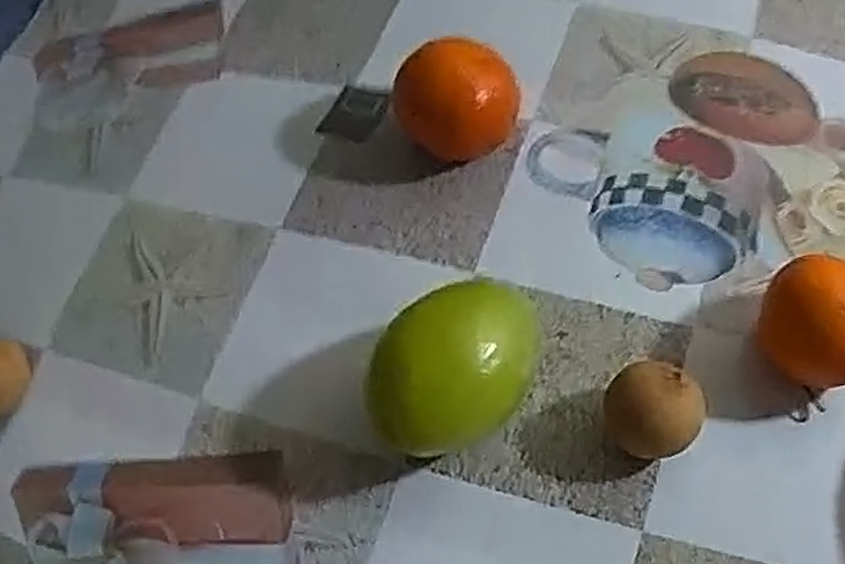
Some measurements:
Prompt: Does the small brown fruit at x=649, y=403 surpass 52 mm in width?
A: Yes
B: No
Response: B

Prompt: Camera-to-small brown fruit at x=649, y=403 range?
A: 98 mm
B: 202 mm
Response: B

